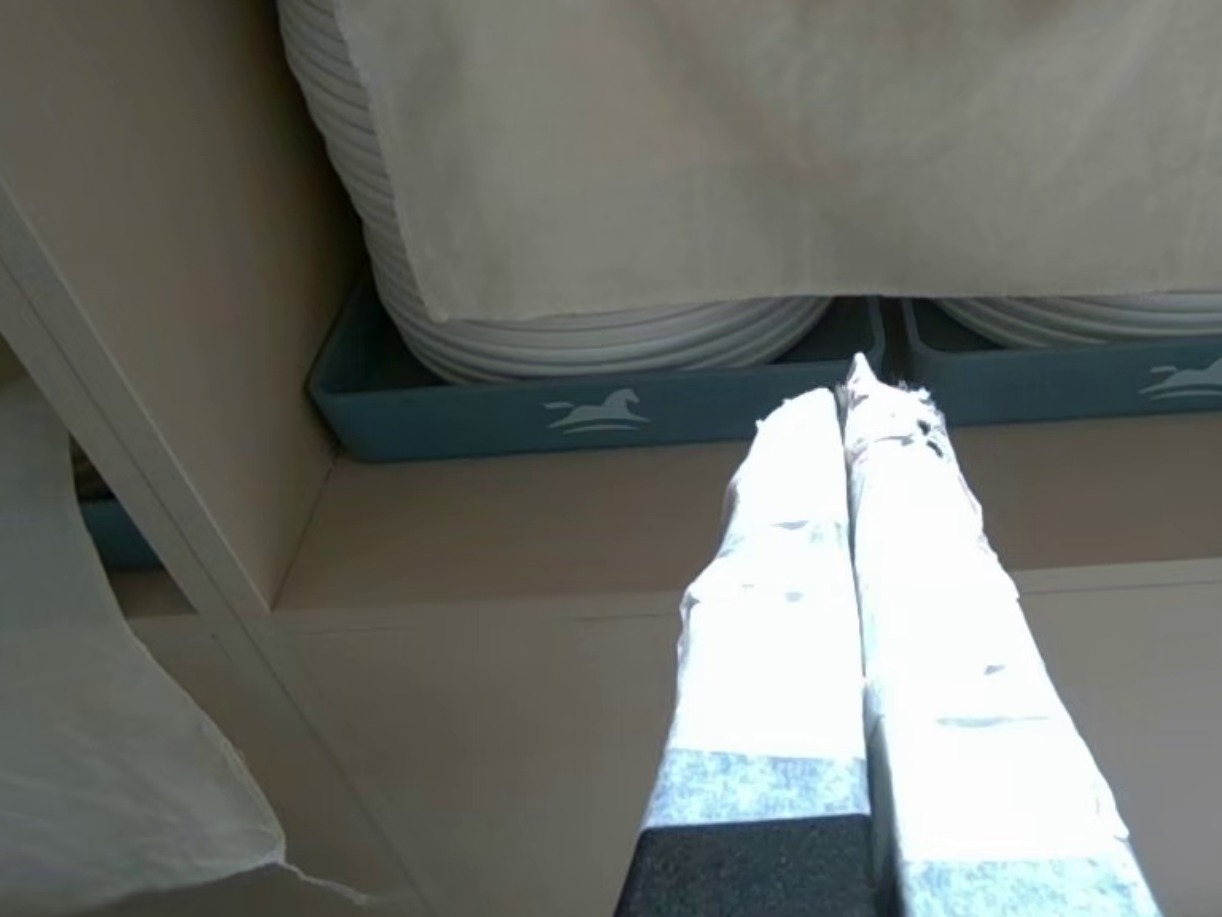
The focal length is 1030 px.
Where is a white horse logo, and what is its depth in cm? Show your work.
Location: (587, 417)
Endpoints: (549, 424), (631, 408)
Apparent size = √((631 − 549)² + (424 − 408)²) = 84 px
Actual size ≈ 3.6 cm
Distance = focal length × actual size / apparent size = 1030 × 3.6 / 84 = 44.1 cm
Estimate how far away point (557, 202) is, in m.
0.38
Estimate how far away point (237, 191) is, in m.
0.40
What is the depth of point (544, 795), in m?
0.49
